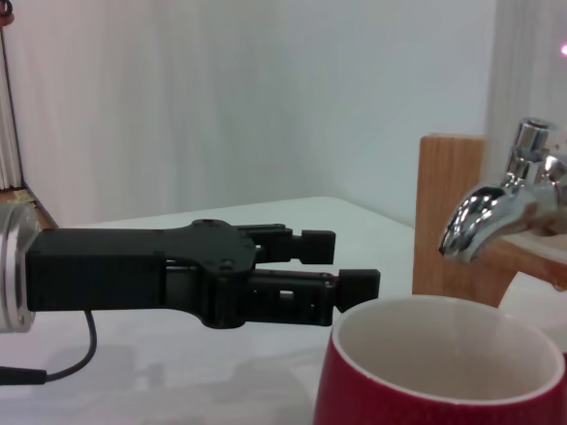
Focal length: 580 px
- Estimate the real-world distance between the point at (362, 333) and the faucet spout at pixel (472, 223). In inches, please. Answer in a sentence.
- The distance from the point at (362, 333) to the faucet spout at pixel (472, 223) is 2.3 inches.
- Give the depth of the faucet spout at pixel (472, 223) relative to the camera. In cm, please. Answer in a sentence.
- The depth of the faucet spout at pixel (472, 223) is 21.5 centimetres.
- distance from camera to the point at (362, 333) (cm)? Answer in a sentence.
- Relative to the camera, the point at (362, 333) sits at a depth of 22.7 centimetres.
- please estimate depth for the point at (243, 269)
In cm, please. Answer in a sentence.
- The distance between the lens and the point at (243, 269) is 23.5 centimetres.
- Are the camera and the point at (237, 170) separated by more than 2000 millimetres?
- no
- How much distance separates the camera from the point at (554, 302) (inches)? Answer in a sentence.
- The distance from the camera to the point at (554, 302) is 17.7 inches.
